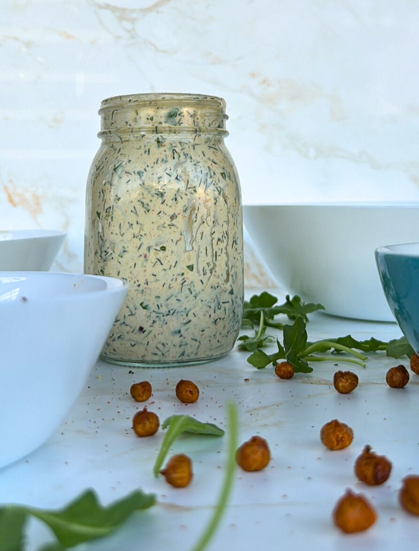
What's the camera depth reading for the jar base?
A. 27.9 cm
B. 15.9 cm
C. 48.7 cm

C

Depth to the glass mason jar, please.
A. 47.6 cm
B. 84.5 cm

A

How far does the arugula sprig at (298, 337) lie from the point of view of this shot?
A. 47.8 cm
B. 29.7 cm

A

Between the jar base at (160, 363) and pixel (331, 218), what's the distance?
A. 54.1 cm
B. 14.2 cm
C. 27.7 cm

B

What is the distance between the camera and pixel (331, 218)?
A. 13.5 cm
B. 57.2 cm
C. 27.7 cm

B

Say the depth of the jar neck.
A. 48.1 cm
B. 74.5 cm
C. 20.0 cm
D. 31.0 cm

A

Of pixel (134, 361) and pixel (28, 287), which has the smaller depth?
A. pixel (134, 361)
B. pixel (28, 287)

B

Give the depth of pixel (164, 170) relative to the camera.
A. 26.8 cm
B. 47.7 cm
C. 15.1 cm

B

